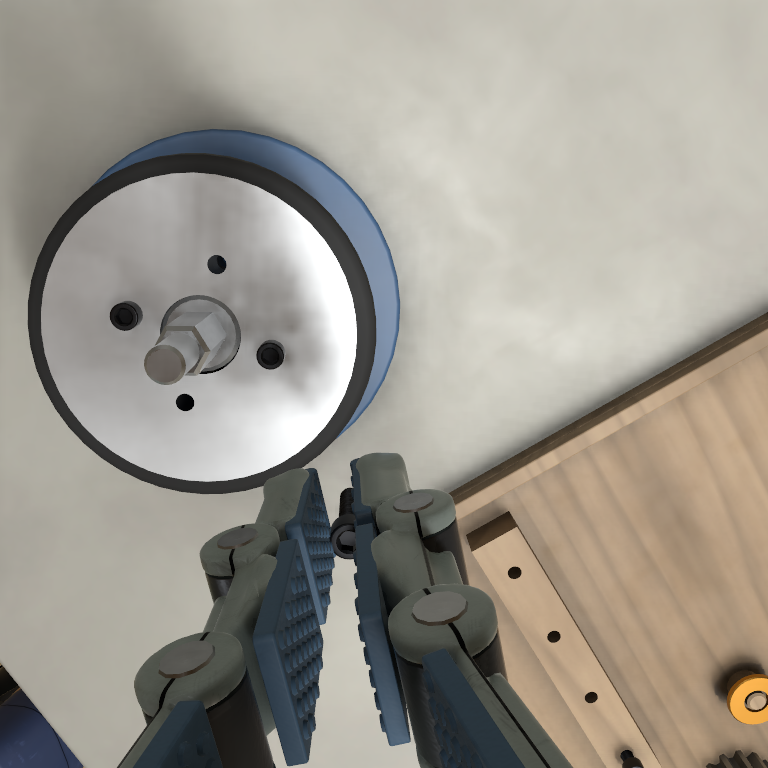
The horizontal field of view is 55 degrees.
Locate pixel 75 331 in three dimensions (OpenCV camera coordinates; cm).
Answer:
(-11.0, -1.9, 25.9)

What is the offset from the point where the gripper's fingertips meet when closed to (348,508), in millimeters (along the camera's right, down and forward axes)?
(0, -2, 29)

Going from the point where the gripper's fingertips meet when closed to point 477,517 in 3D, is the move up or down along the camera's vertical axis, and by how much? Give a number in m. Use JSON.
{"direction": "down", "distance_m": 0.029}

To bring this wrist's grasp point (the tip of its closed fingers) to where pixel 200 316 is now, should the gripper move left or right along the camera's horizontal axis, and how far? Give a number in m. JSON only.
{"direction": "left", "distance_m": 0.053}

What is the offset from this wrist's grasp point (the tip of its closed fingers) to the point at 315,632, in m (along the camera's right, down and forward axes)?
(-0.004, 0.013, -0.024)

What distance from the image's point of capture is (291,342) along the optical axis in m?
0.263

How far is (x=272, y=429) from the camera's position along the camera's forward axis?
271 millimetres

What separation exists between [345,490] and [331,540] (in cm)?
2.9

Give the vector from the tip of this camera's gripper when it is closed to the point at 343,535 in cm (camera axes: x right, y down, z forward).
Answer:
(-0.1, 0.3, 1.9)

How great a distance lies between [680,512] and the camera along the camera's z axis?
1.170ft

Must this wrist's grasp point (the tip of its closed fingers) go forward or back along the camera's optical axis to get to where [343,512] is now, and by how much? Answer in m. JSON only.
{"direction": "forward", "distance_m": 0.028}

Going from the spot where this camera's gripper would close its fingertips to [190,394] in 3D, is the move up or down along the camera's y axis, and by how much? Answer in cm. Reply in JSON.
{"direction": "up", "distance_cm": 3.2}

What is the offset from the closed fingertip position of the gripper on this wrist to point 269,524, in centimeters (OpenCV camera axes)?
(-1.4, -0.6, -1.4)

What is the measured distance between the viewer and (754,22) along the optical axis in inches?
12.28

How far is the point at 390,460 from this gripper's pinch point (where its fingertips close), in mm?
22

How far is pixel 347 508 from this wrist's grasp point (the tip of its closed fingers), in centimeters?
2.9

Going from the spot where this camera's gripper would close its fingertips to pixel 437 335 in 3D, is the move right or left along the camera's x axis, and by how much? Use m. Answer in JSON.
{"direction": "right", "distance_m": 0.035}

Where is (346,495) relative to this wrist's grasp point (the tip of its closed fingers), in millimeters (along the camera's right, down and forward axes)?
(-1, -4, 38)
